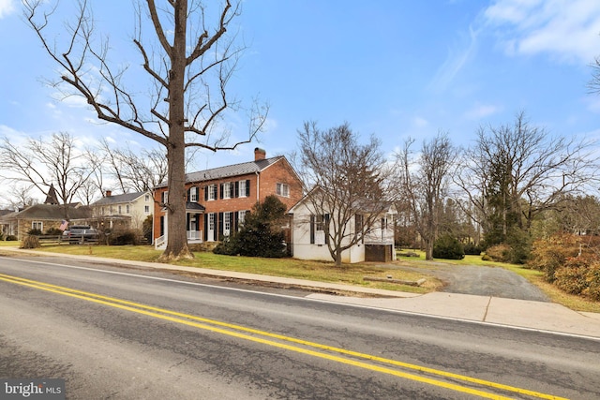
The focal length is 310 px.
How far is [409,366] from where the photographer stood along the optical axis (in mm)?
4270

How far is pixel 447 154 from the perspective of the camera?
98.0ft

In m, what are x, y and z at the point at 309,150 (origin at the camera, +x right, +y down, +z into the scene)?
(0.56, -2.81, 17.73)

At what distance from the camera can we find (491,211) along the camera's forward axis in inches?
1378

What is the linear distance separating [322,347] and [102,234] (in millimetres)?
34063

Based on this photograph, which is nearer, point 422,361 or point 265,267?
point 422,361

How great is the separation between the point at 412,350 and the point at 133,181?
50.5 meters

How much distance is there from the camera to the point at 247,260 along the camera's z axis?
18781 mm

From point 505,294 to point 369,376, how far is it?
880 cm

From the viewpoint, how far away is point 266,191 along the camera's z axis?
28.4 metres

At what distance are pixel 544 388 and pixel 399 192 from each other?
1413 centimetres

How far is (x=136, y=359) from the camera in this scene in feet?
14.0

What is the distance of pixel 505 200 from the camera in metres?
33.2

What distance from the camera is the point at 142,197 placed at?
2153 inches

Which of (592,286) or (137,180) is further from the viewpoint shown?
(137,180)

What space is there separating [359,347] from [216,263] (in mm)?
12783

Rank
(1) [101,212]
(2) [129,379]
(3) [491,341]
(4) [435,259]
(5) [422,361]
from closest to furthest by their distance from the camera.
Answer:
(2) [129,379], (5) [422,361], (3) [491,341], (4) [435,259], (1) [101,212]

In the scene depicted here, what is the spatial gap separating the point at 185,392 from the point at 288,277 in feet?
29.9

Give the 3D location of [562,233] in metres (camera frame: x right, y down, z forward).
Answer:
(13.45, 1.73, 16.11)

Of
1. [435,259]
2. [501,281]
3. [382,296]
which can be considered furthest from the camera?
[435,259]

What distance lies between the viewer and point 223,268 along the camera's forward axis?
586 inches

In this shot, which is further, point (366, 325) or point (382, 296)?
point (382, 296)

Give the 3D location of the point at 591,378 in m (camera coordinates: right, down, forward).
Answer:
(3.82, 2.35, 4.11)
